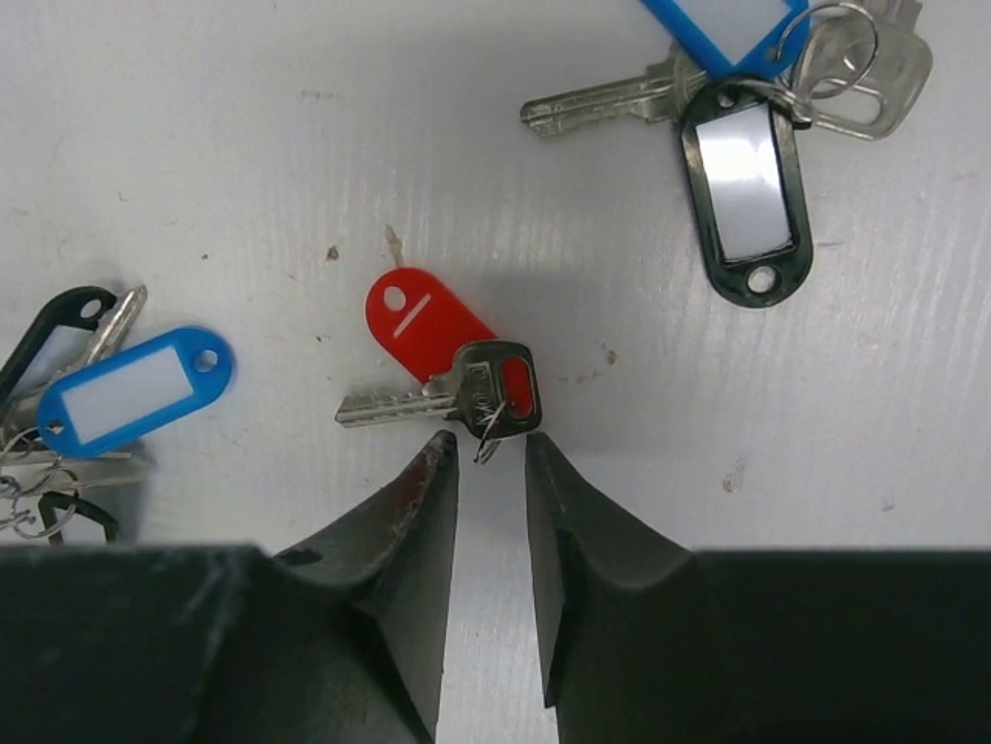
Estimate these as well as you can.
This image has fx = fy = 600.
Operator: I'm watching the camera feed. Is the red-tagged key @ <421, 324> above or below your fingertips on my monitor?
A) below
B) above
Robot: B
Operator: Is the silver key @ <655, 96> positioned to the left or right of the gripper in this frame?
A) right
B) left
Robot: A
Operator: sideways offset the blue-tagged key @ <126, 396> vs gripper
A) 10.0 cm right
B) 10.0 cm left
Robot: B
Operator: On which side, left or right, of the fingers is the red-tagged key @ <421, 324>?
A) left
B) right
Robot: A
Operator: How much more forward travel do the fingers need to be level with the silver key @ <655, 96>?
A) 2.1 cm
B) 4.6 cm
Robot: B
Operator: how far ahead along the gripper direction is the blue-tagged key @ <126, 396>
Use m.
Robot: 0.018 m.
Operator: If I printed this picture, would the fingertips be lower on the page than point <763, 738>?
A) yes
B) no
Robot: B
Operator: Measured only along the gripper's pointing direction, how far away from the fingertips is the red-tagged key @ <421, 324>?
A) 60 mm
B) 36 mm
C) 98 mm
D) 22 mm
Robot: D
